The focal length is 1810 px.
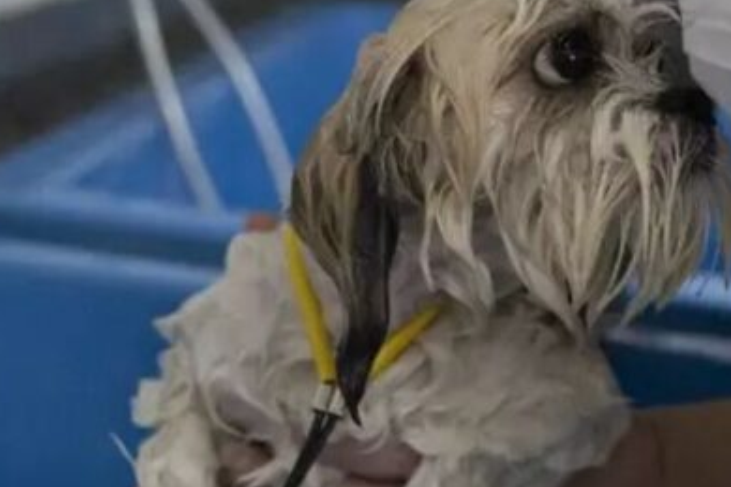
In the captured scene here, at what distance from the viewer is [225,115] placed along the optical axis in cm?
178

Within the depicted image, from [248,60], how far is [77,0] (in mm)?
188

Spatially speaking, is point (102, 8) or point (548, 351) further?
point (102, 8)

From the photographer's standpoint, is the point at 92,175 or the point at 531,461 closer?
the point at 531,461

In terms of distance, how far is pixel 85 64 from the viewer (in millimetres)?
1820

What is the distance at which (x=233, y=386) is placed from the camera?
38.3 inches

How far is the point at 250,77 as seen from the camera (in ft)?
6.12

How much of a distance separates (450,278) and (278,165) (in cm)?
87

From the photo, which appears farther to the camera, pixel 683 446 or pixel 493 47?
pixel 683 446

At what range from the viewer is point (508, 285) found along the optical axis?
3.07 ft

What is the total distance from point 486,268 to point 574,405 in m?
0.09

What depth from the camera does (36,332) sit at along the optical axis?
4.06 ft

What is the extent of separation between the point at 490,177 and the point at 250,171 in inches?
36.8

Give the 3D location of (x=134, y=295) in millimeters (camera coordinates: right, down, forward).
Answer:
(-155, 35, 1218)

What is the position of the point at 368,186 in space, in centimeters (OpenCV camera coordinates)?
(0, -3, 88)

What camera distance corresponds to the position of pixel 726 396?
3.90 ft

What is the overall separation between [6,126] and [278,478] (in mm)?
733

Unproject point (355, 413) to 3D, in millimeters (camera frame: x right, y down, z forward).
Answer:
(-5, 86, 917)

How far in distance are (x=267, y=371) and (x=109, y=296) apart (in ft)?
0.95

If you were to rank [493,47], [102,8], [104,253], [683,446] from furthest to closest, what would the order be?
[102,8]
[104,253]
[683,446]
[493,47]

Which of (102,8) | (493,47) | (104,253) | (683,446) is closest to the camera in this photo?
(493,47)

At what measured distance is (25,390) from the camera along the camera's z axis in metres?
1.25

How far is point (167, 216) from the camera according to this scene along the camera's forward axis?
1.32m
